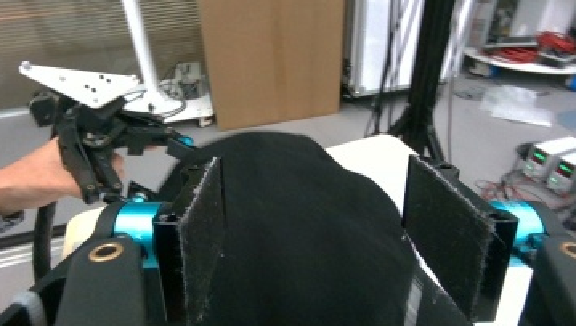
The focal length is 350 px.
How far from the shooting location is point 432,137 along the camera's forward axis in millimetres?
1409

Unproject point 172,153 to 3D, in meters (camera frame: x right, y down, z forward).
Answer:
(-0.127, -0.011, 0.381)

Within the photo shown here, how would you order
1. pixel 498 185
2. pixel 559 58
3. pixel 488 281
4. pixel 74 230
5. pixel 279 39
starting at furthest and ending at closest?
pixel 559 58
pixel 279 39
pixel 498 185
pixel 74 230
pixel 488 281

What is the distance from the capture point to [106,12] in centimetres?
211.1

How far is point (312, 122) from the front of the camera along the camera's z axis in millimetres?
2053

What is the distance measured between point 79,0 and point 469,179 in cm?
236.2

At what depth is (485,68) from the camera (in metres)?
2.57

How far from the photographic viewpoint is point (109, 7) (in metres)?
2.10

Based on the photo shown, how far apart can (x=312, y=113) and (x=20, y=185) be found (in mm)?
1821

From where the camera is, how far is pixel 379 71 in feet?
6.70

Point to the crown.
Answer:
(300, 236)

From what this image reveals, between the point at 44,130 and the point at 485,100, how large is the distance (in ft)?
9.11

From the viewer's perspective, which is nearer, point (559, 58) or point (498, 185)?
point (498, 185)

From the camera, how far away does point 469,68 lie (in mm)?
2687

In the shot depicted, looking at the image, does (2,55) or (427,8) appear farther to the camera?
(2,55)

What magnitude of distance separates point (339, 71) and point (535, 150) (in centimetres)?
101.1

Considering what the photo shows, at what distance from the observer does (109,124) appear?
334 mm

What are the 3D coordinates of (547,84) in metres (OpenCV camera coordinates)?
(1.793, -0.543, 2.437)
